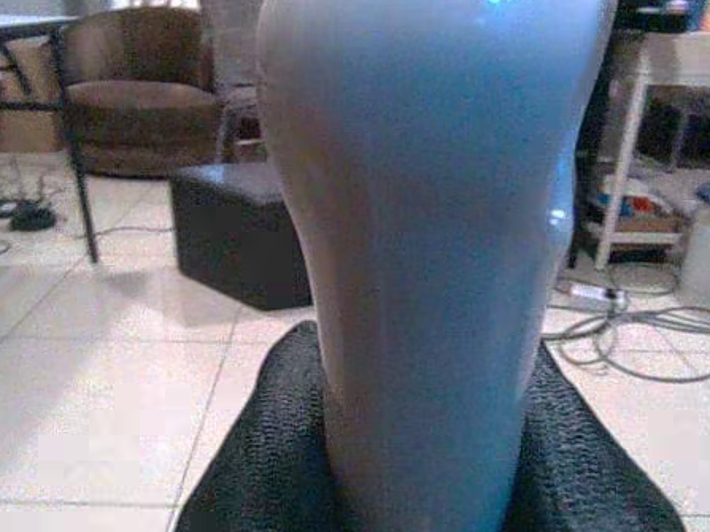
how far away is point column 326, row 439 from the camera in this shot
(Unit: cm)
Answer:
6 cm
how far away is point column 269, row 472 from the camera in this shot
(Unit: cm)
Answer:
6 cm
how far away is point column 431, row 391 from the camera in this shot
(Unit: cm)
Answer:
5 cm
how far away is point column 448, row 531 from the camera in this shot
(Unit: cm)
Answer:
6 cm
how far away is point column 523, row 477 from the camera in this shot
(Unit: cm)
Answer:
6 cm
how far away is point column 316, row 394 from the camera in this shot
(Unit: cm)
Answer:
7 cm
